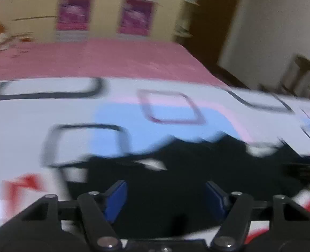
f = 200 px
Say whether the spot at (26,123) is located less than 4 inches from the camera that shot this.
nope
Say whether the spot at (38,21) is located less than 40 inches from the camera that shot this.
nope
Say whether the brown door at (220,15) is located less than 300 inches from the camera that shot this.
yep
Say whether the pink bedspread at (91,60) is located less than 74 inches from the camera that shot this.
yep
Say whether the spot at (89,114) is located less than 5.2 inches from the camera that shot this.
nope
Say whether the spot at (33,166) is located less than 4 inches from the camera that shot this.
nope
